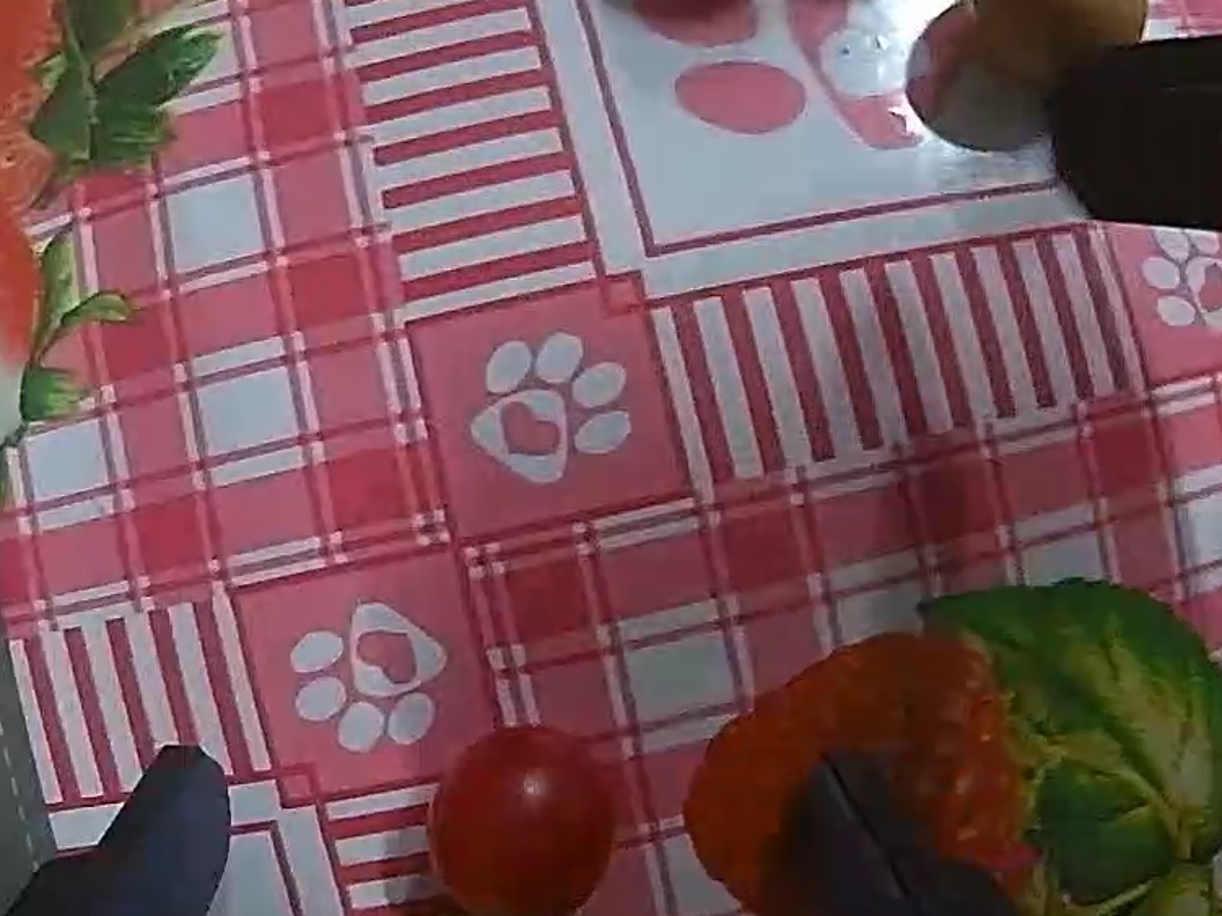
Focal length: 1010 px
Question: Check whether the width of the small red tomato seen at [519, 824] is under 5 cm.
Answer: Yes

Question: I want to know how far the small red tomato seen at [519, 824] is from the camera.
Answer: Approx. 10.7 cm

